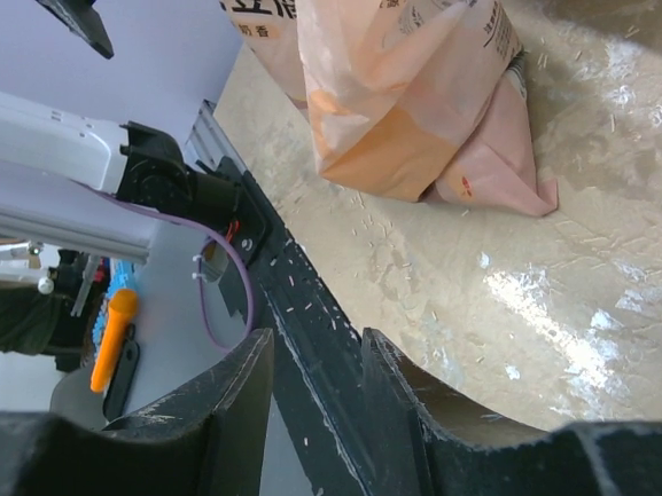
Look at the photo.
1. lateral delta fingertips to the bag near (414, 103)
Right 4.7 centimetres.
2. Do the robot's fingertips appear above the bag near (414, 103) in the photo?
No.
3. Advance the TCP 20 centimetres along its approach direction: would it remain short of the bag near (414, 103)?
No.
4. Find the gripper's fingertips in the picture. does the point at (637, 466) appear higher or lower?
Lower.
